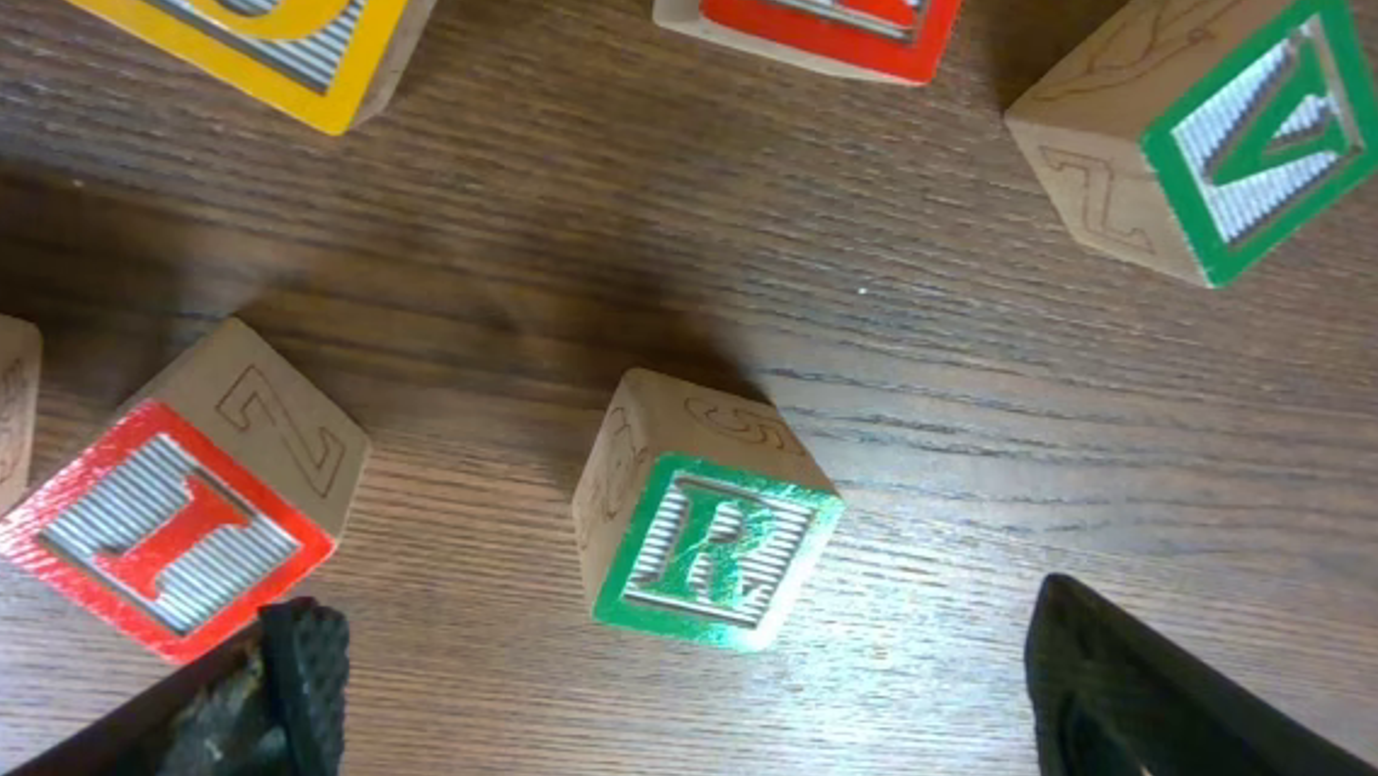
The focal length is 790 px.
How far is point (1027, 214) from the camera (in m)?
0.136
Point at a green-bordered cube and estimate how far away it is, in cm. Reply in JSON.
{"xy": [1202, 129], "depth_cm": 10.2}
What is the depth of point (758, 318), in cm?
13.5
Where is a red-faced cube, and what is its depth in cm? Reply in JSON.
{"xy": [188, 517], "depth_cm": 9.8}
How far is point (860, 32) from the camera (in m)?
0.089
